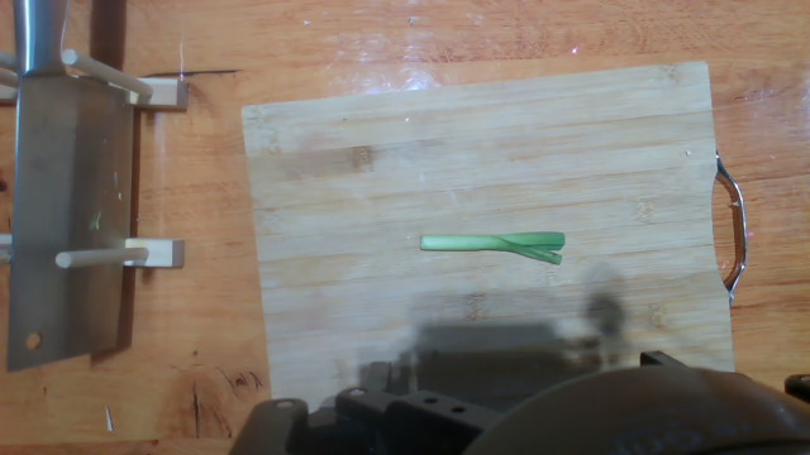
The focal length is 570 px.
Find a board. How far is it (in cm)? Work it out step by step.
Location: (572, 153)
Edges: (259, 268), (711, 223)
Apparent size = sqrt((711 - 259)**2 + (268 - 223)**2) = 454 px
Actual size ~ 32.3 cm
Distance from the camera = focal length * actual size / apparent size = 570 * 32.3 / 454 = 40.6 cm
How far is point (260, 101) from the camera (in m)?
0.424
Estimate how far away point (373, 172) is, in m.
0.408
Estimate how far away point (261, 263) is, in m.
0.409
